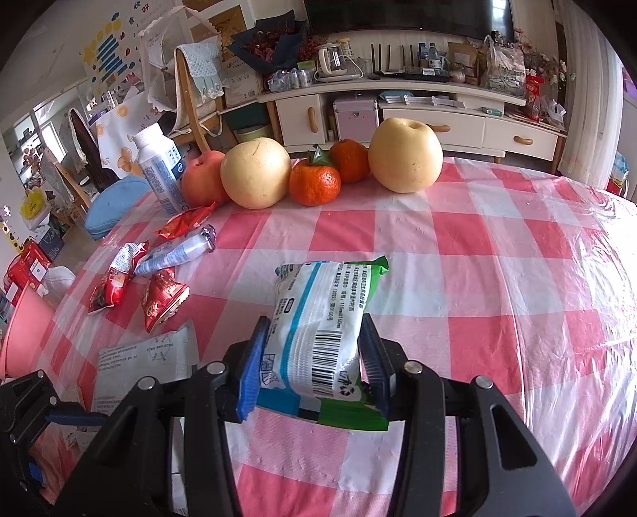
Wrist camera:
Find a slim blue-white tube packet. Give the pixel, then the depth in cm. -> (175, 251), 20 centimeters
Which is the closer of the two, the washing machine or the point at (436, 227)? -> Not visible.
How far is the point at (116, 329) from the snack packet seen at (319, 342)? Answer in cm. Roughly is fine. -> 23
